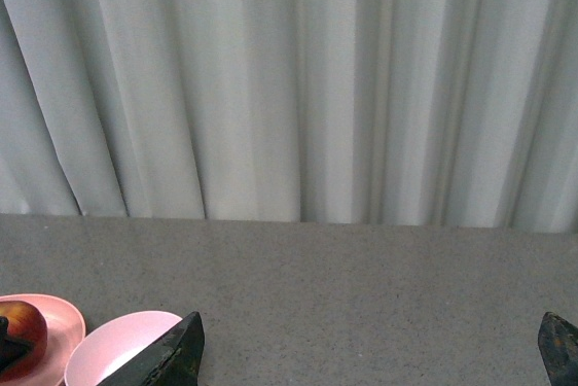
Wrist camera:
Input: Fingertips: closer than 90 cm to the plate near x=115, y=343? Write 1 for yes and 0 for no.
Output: 1
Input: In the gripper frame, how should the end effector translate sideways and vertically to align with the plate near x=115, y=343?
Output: 24.3 cm left, 26.0 cm down
